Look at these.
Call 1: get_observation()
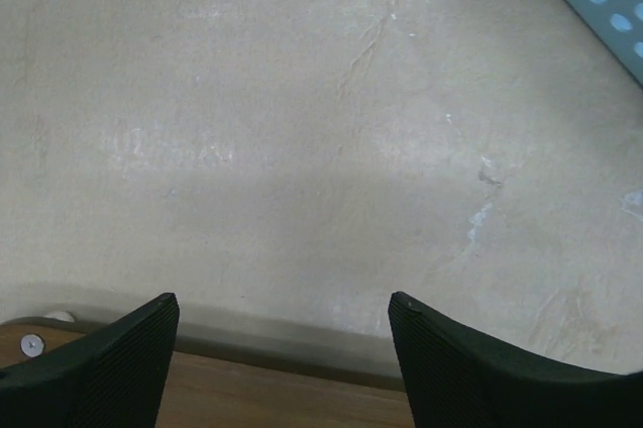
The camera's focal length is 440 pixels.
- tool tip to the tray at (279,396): 8 centimetres
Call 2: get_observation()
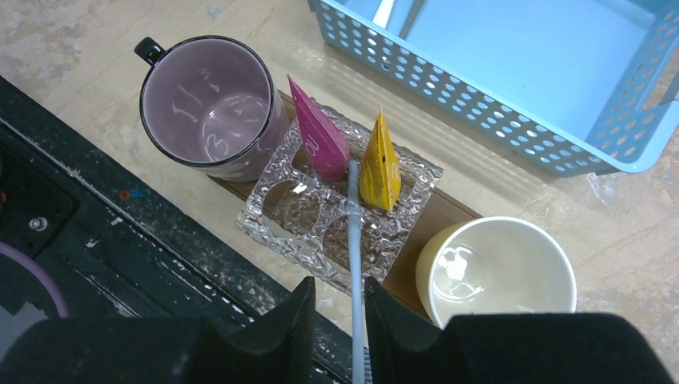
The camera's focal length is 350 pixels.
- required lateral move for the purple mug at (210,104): Left
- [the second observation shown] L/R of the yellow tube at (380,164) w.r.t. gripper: Right
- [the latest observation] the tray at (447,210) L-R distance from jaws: Right by 9 centimetres
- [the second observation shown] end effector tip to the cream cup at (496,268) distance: 17 centimetres
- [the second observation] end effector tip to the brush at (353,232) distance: 7 centimetres
